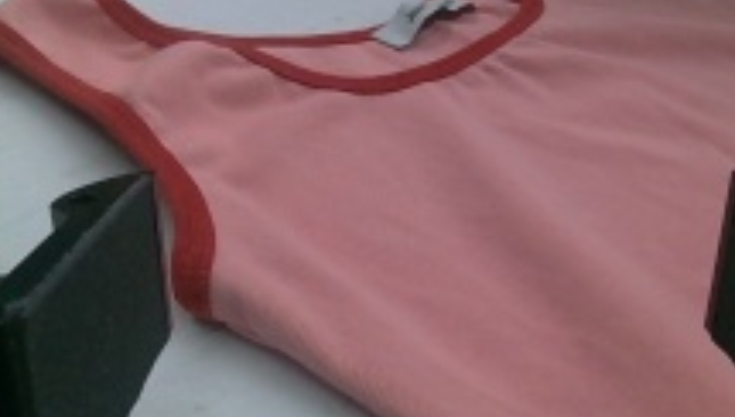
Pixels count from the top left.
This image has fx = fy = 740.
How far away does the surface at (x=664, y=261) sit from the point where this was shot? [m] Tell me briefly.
The camera sees the surface at (x=664, y=261) at a depth of 0.198m.
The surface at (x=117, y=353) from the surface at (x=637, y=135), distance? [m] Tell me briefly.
The distance from the surface at (x=117, y=353) to the surface at (x=637, y=135) is 0.205m.
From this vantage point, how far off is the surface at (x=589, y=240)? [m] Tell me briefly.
The surface at (x=589, y=240) has a depth from the camera of 0.202m.
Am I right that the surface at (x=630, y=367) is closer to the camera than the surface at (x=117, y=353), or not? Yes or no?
no
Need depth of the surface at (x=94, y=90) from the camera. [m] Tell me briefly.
The range from the camera to the surface at (x=94, y=90) is 0.222m.
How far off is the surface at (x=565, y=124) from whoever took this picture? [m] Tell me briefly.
Looking through the camera, the surface at (x=565, y=124) is about 0.250m away.
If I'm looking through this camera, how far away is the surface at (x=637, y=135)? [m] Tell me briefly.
From the viewpoint of this photo, the surface at (x=637, y=135) is 0.248m away.
